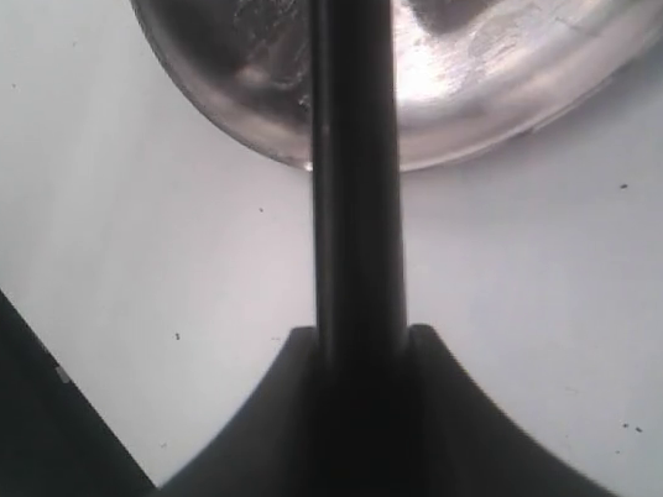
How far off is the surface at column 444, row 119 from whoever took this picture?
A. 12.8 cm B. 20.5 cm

B.

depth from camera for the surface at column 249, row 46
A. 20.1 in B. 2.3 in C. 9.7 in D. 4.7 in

C.

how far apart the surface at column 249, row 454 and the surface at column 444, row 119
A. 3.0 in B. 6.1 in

B.

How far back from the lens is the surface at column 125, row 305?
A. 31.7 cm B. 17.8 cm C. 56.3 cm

A.

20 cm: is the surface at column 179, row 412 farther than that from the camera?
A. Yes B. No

A.

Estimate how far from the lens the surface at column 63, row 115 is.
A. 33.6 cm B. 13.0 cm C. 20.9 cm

A.

